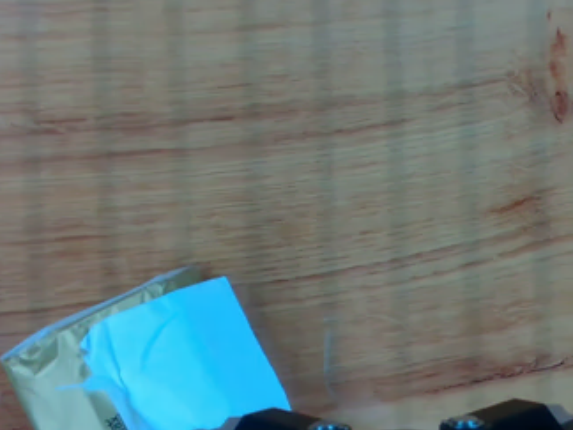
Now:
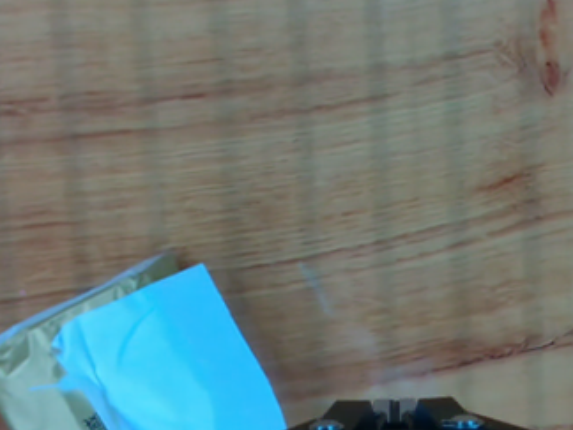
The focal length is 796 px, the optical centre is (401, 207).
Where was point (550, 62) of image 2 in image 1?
[560, 92]
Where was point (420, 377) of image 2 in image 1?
[432, 394]
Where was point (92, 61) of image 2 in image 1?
[130, 84]
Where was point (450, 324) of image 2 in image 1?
[462, 342]
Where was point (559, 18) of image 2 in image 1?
[568, 51]
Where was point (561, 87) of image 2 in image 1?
[570, 115]
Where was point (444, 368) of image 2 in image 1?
[456, 386]
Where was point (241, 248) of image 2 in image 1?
[262, 264]
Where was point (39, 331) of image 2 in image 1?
[68, 333]
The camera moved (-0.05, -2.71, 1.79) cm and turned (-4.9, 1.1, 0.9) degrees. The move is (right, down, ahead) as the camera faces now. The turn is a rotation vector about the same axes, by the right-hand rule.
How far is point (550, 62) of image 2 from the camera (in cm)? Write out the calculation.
Match in image 1: (560, 92)
Lens distortion: small
With the camera's turn undone = (560, 92) rotated by (4.9, -1.1, -0.9) degrees = (544, 20)
Parallax in y = 20 - 62 = -42 px
Pixels from centre = 20 - 207 = -187 px
Depth = (focal length × move down - pixels from centre × move ahead) / parallax = (796 × (-2.71) - (-187) × 1.79) / (-42) = (-2157.16 - (-334.73)) / (-42) = -1822.43 / (-42) = 43.4 cm
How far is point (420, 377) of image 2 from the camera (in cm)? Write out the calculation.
Match in image 1: (432, 394)
Lens distortion: small
With the camera's turn undone = (432, 394) rotated by (4.9, -1.1, -0.9) degrees = (419, 323)
Parallax in y = 323 - 377 = -54 px
Pixels from centre = 323 - 207 = 116 px
Depth = (focal length × move down - pixels from centre × move ahead) / parallax = (796 × (-2.71) - 116 × 1.79) / (-54) = (-2157.16 - 207.64) / (-54) = -2364.8 / (-54) = 43.8 cm
